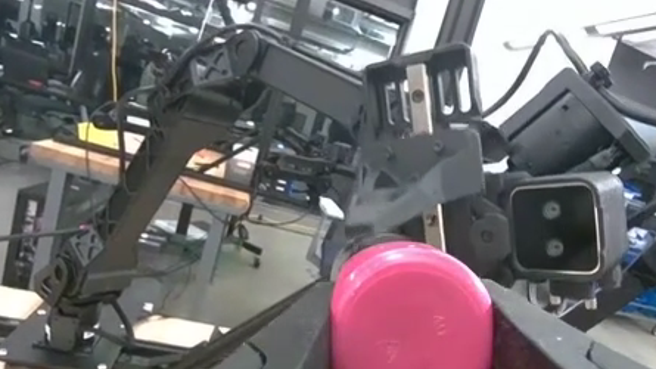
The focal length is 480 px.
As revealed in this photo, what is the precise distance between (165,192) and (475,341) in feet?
1.631

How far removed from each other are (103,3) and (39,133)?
1.306 m

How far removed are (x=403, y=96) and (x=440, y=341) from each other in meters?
0.180

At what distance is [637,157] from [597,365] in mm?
255

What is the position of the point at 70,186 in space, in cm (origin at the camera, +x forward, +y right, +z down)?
(183.1, -94.5, 1.3)

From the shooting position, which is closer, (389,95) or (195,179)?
(389,95)

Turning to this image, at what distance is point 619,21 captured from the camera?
392.9 cm

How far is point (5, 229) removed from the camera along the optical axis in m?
2.994

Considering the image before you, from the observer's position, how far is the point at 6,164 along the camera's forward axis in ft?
14.017

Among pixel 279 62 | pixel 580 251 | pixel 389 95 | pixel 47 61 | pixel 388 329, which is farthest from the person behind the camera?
pixel 47 61

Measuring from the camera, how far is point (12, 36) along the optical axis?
4.101 metres

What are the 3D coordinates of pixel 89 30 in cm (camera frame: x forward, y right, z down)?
(414.0, -193.6, -124.7)

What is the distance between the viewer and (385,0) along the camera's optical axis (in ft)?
14.081

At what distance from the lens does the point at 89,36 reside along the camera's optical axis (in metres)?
4.142

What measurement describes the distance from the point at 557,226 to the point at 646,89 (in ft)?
17.000

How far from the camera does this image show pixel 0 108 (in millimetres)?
4359

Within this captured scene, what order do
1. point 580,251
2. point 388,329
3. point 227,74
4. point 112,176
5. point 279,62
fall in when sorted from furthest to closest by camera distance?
point 112,176
point 227,74
point 279,62
point 580,251
point 388,329

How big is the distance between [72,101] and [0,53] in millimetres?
619

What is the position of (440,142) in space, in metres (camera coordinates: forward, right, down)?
(0.218, 0.052, -0.019)

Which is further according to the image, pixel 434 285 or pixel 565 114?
pixel 565 114

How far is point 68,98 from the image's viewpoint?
13.669 feet

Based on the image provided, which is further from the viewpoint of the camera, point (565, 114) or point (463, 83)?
point (565, 114)

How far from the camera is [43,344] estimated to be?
0.595m
